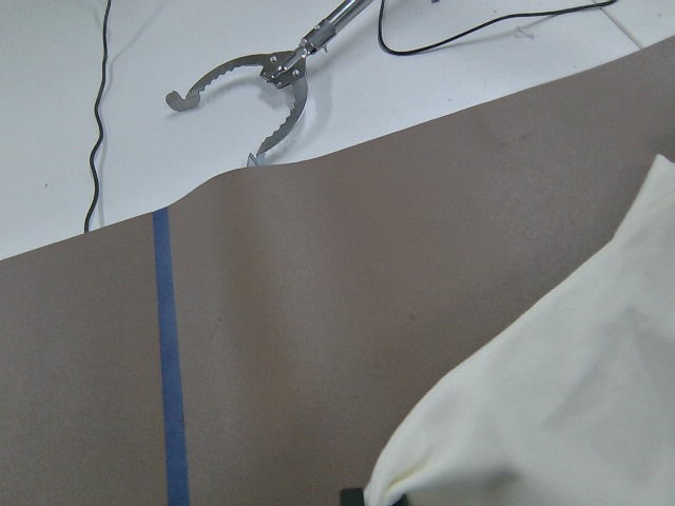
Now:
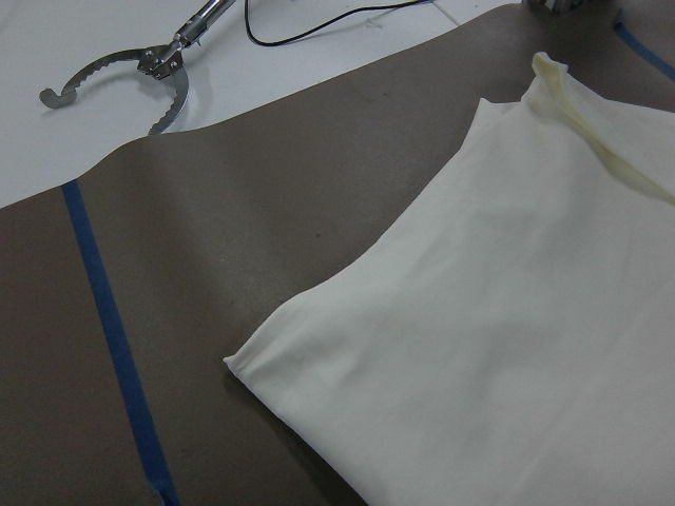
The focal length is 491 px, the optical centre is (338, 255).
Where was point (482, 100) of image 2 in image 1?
[659, 158]
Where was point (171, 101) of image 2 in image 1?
[288, 113]
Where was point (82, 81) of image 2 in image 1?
[207, 85]
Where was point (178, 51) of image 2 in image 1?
[303, 57]
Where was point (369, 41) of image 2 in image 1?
[516, 54]
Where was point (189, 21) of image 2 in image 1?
[317, 26]
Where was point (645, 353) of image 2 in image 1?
out of view
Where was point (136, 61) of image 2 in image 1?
[260, 67]
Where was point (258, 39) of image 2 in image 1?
[389, 47]
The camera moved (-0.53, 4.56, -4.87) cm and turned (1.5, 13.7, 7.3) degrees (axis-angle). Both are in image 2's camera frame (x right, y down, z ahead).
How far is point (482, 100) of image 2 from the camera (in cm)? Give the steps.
In image 1: (659, 158)
Lens distortion: small
Without the rotation = (659, 158) rotated by (-1.5, -13.7, -7.3) degrees = (499, 153)
Shift in y = 153 - 100 = 53 px
Pixels from centre = 153 - 255 = -102 px
Depth = (focal length × move down - pixels from centre × move ahead) / shift = (491 × 4.56 - (-102) × (-4.87)) / 53 = (2238.96 - 496.74) / 53 = 1742.22 / 53 = 32.9 cm
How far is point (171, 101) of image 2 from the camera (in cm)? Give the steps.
In image 1: (288, 113)
Lens distortion: small
Without the rotation = (288, 113) rotated by (-1.5, -13.7, -7.3) degrees = (147, 134)
Shift in y = 134 - 101 = 33 px
Pixels from centre = 134 - 255 = -121 px
Depth = (focal length × move down - pixels from centre × move ahead) / shift = (491 × 4.56 - (-121) × (-4.87)) / 33 = (2238.96 - 589.27) / 33 = 1649.69 / 33 = 50.0 cm
